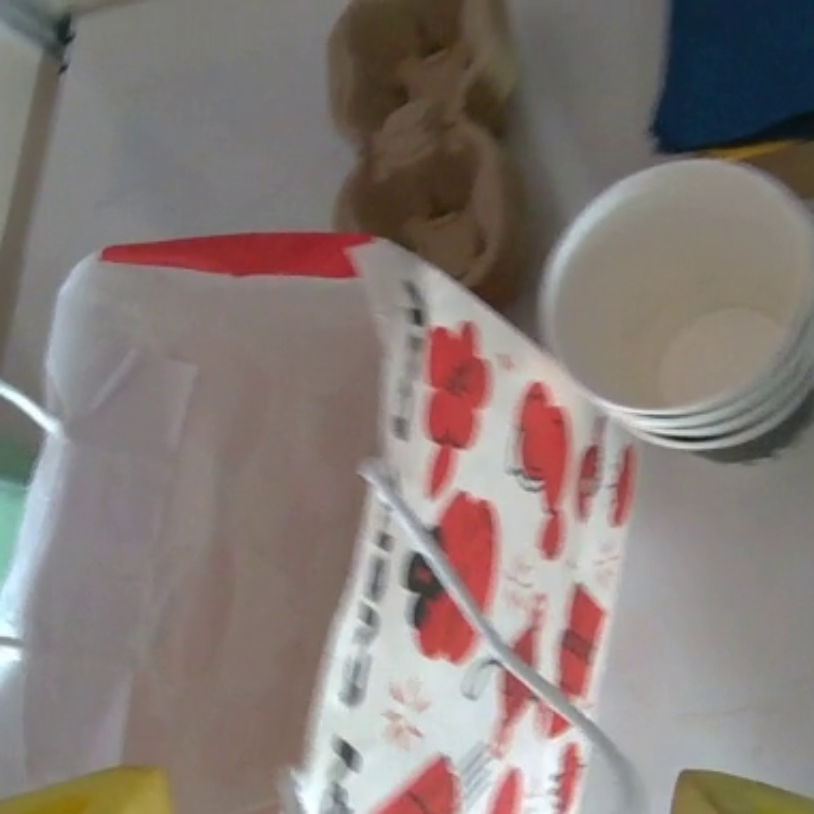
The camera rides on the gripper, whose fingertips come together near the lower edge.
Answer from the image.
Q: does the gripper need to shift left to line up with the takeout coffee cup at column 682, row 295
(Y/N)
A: N
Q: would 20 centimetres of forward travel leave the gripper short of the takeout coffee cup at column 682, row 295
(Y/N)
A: Y
